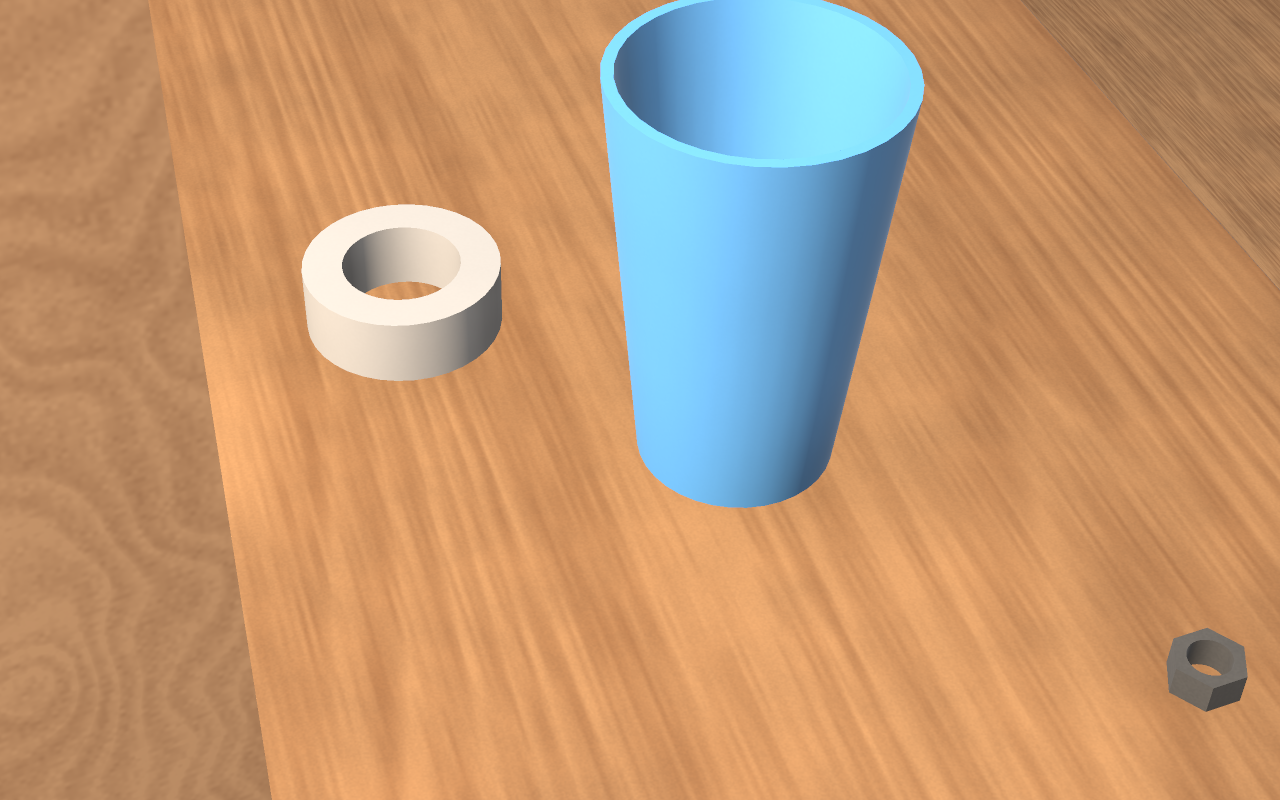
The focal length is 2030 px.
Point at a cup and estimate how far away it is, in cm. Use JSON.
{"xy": [750, 234], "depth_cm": 44.0}
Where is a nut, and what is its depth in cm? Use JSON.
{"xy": [1212, 656], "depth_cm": 47.0}
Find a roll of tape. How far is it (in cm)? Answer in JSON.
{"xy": [409, 325], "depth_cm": 52.8}
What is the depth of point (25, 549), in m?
0.331
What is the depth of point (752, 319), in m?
0.459
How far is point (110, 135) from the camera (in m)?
0.293
